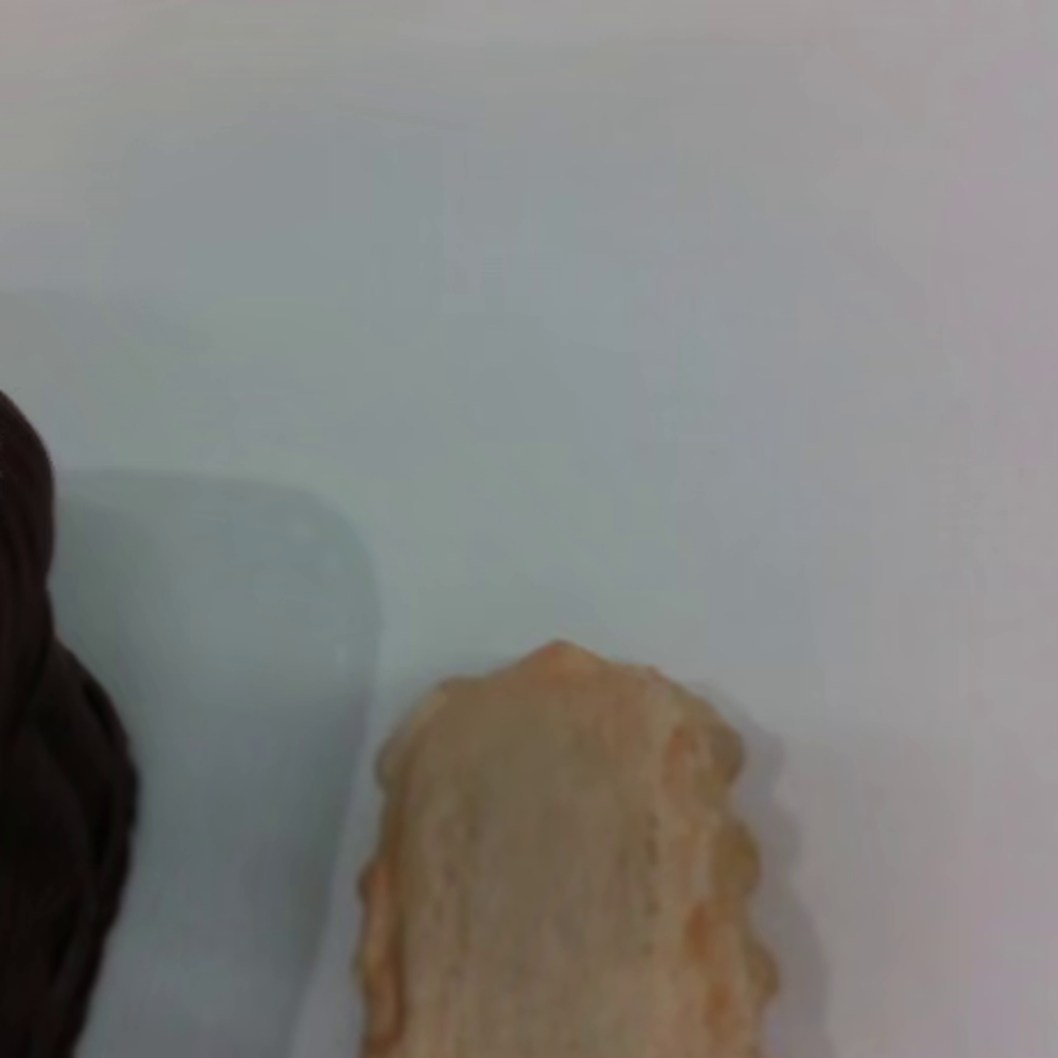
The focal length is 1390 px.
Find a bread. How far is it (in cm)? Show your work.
Pixel: (568, 902)
Endpoints: (363, 873), (761, 873)
Span in pixels = 761 − 363 = 398 px
Actual span ≈ 6.3 cm
Distance from the camera = focal length × actual span ÷ span in pixels = 1390 × 6.3 ÷ 398 = 22.0 cm
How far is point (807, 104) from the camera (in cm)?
32.9
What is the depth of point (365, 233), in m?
0.356
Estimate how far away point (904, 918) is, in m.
0.233
